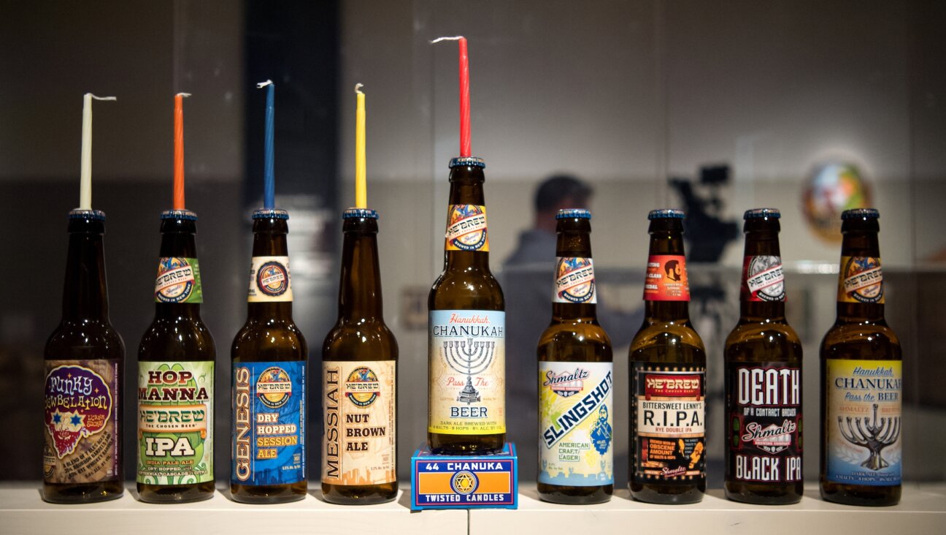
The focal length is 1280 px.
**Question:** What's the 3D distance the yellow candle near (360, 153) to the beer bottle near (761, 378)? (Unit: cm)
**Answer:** About 35.9 cm apart.

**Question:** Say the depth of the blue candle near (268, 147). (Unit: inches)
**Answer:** Estimated at 40.6 in.

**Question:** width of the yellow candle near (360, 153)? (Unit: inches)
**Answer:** Looks like 0.3 in.

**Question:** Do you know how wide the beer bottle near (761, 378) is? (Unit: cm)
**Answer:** That'd be about 5.4 cm.

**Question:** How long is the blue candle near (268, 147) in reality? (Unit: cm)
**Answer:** Probably 10.3 cm.

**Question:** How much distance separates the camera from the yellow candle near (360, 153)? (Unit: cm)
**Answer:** About 101.7 cm.

